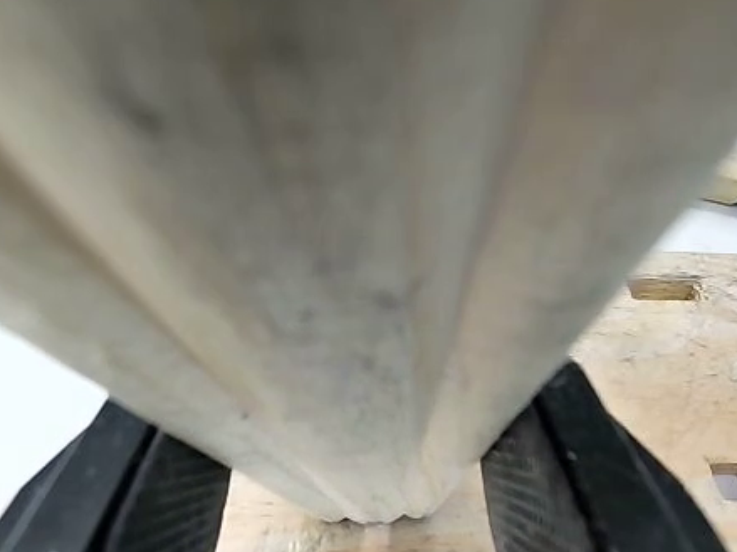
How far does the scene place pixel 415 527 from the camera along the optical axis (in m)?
0.107

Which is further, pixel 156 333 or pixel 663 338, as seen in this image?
pixel 663 338

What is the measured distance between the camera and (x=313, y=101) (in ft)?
0.112

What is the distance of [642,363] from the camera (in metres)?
0.142

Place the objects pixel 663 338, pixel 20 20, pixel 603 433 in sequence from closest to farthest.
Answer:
pixel 20 20, pixel 603 433, pixel 663 338

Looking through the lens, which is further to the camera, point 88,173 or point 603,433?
point 603,433

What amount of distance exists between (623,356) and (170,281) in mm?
136

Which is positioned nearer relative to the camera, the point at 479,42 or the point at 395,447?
the point at 479,42

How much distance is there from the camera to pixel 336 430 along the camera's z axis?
0.062 m

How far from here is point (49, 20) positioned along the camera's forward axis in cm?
3.1

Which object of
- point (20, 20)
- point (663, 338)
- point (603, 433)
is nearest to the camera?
point (20, 20)

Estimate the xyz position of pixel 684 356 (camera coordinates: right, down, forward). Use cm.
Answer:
(8.9, 2.3, 14.3)

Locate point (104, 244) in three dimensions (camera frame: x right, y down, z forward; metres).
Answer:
(-0.022, -0.003, 0.042)

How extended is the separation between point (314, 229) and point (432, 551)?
3.62 inches

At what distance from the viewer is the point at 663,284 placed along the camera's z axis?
16.6cm

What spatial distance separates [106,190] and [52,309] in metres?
0.014

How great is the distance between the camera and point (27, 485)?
59mm

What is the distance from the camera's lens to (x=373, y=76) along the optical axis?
0.033 meters

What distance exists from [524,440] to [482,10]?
52 millimetres

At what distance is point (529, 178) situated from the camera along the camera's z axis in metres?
0.039

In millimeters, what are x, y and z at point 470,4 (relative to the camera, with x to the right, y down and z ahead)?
(6, -16, 31)
